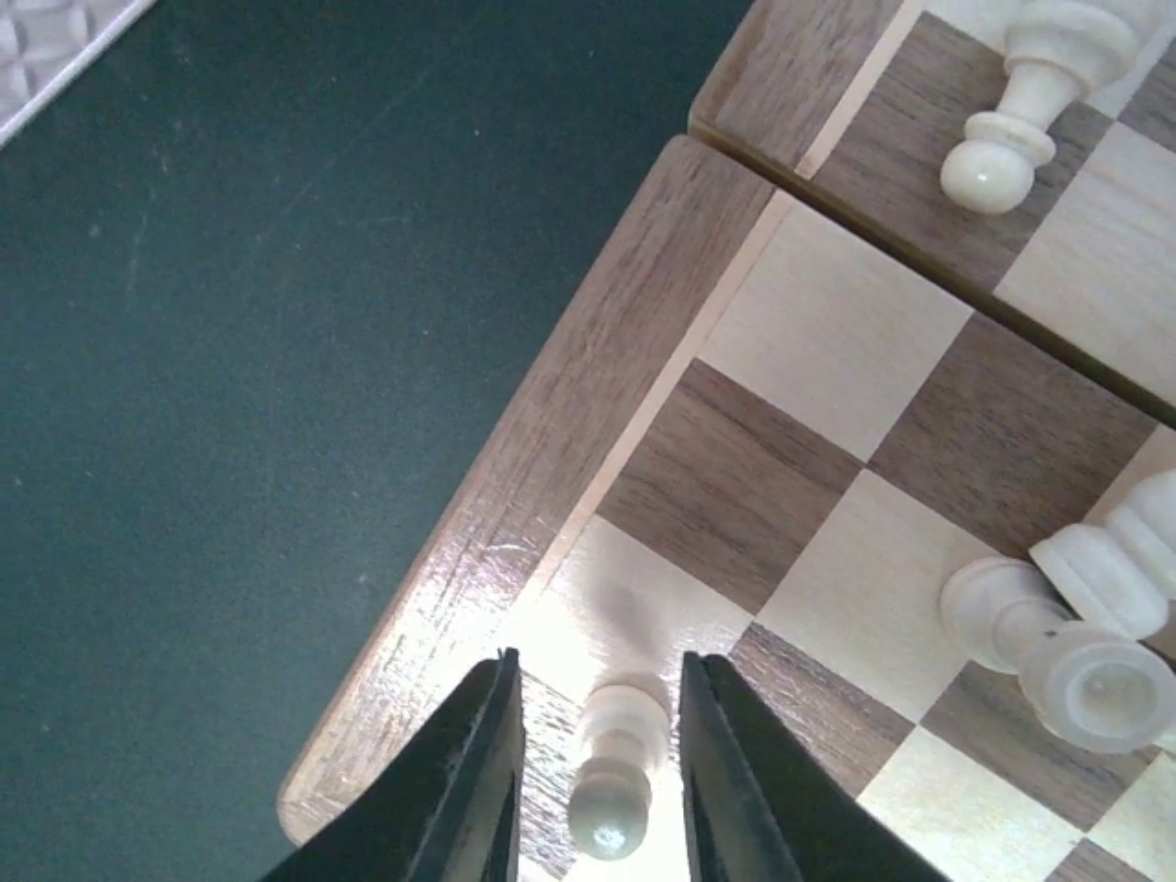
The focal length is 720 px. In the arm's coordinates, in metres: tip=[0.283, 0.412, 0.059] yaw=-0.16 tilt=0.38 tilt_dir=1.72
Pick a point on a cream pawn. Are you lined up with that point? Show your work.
Cream pawn: at (618, 776)
Going straight down, the gripper lands at: (617, 632)
Gap right in the image: about 0.002 m
Gap up in the image: about -0.012 m
Image right, in the arm's axes = (cos(yaw), sin(yaw)) = (cos(-0.16), sin(-0.16)) = (0.987, -0.159)
Image up, in the arm's axes = (-sin(yaw), cos(yaw)) = (0.159, 0.987)
Move = gap right * image right + gap up * image up = 0.002 * (0.987, -0.159) + (-0.012) * (0.159, 0.987) = (0.000, -0.012) m
New position = tip + move = (0.283, 0.412) + (0.000, -0.012) = (0.283, 0.400) m
Length of the move = sqrt(0.000^2 + (-0.012)^2) = 0.012 m
Lined up (within 0.02 m)? 0.012 < 0.02, so yes
